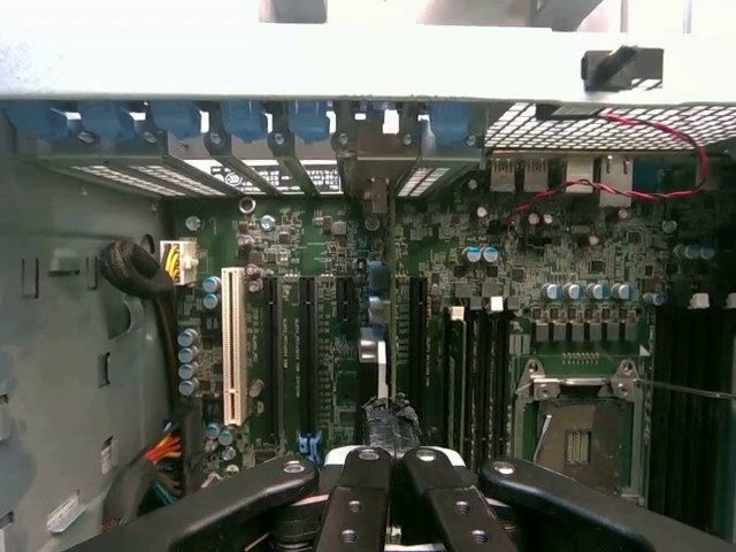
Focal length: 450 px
What's the camera depth reading for pixel x=254, y=119? Answer: 132 millimeters
is pixel x=547, y=354 further away than 600 millimeters from cam Answer: nope
Which is closer to where the photo was taken from, pixel x=161, y=82 or pixel x=625, y=342? Answer: pixel x=161, y=82
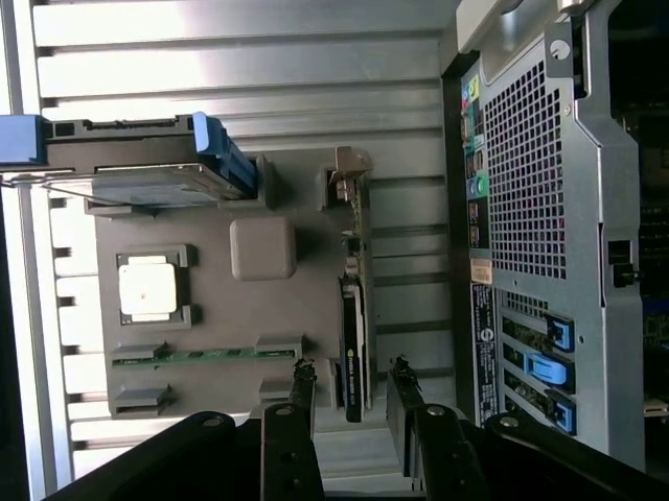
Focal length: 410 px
What's the camera depth reading for pixel x=232, y=185? Answer: 237 millimeters
is pixel x=431, y=382 further away than 100 millimeters from cam Answer: yep
Which is closer to where the photo was taken from, pixel x=510, y=210 or pixel x=55, y=110? Answer: pixel x=510, y=210
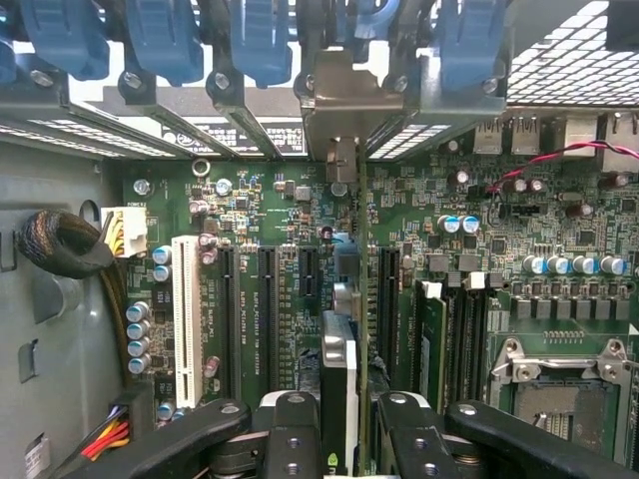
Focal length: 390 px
What's the camera depth reading for pixel x=89, y=200? Answer: 184 millimeters
is pixel x=300, y=23 further away than 40 millimeters from cam Answer: yep
